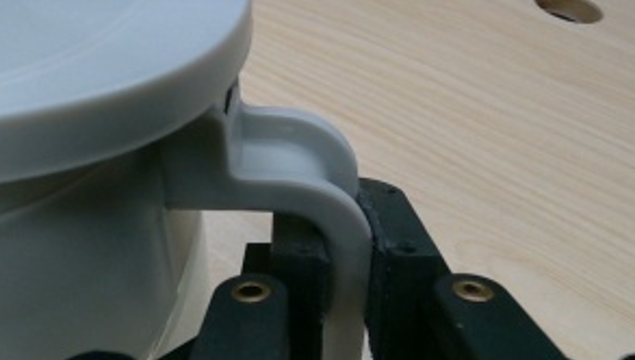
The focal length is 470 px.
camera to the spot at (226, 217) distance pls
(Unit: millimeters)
190 millimeters

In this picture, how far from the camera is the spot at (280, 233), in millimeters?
83 millimeters

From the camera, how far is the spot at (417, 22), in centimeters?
31.6 centimeters

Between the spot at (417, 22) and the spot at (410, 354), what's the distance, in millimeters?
276 millimeters

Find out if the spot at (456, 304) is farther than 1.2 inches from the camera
Yep

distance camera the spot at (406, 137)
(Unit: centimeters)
23.7 centimeters

